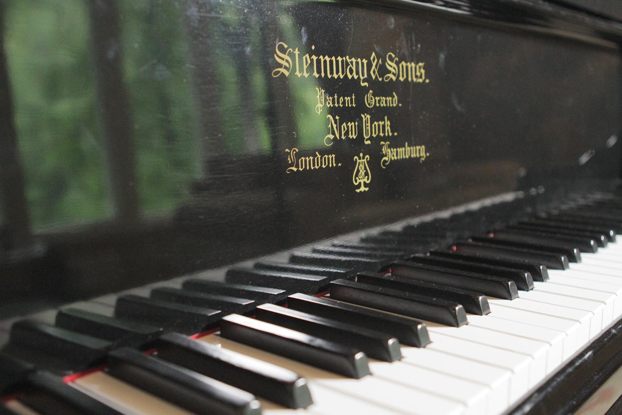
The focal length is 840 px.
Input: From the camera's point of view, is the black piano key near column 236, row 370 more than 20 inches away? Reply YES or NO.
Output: NO
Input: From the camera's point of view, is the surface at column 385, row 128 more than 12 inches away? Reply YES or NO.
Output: YES
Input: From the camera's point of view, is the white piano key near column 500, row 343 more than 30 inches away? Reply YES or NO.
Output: NO
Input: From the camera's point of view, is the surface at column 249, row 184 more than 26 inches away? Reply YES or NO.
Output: NO
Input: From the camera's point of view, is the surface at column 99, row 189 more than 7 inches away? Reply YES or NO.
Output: YES
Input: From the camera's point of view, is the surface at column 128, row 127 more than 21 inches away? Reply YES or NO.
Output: NO
